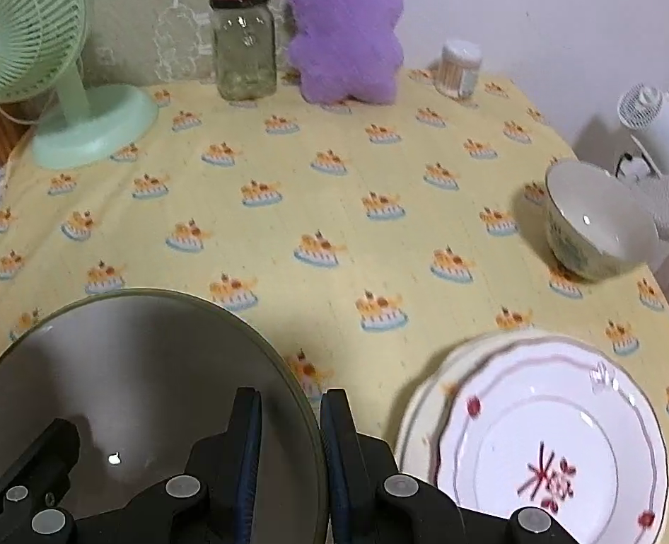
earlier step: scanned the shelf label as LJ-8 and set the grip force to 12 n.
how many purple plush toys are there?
just one
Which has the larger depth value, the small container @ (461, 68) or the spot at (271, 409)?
The small container @ (461, 68)
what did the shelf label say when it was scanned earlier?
the shelf label was scanned as LJ-8.
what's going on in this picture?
a black gripper is at the rim of a big round grey dish on a table with a patterned yellow cloth, with plates, a bowl, jars, fans and a purple plush around it.
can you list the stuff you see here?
there's a pale green fan, a glass jar, a purple plush toy, a small white-lidded jar, a white fan, a bowl, stacked plates and a big round grey dish.
